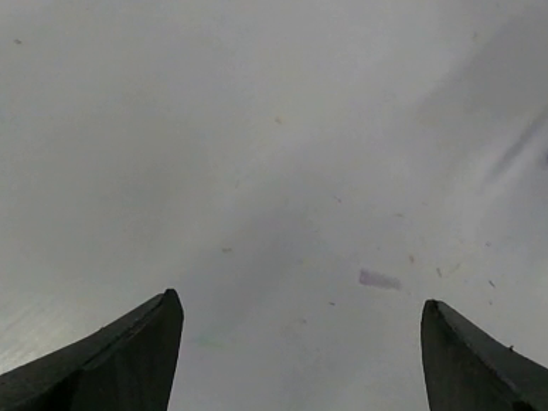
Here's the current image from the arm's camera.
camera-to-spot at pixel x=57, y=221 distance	372mm
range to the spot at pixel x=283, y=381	388mm
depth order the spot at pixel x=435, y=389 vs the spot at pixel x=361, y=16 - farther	The spot at pixel x=361, y=16
